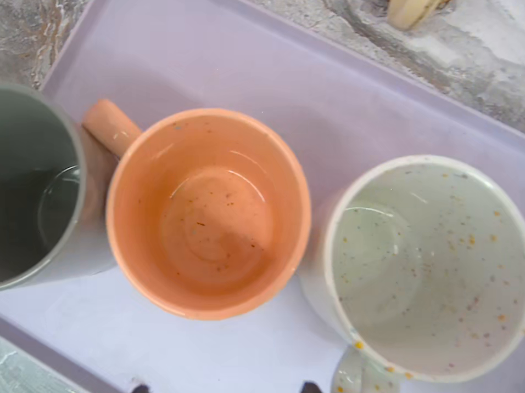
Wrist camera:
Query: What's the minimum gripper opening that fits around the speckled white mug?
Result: 91 millimeters.
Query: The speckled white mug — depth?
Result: 233 millimeters.
